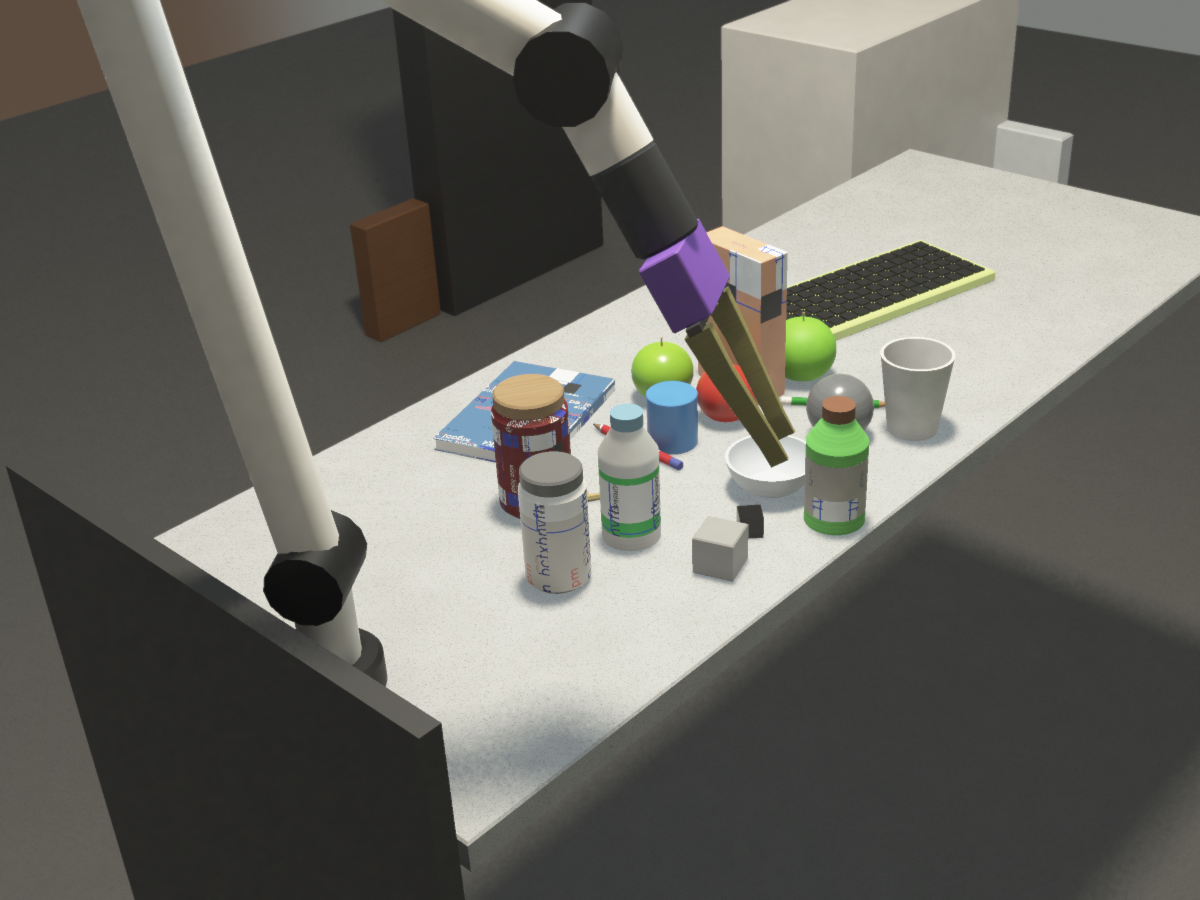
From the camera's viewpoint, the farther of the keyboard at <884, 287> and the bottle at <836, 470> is the keyboard.
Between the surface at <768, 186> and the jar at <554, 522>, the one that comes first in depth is the jar at <554, 522>.
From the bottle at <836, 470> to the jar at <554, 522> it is 0.27 m.
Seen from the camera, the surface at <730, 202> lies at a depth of 2.95 m.
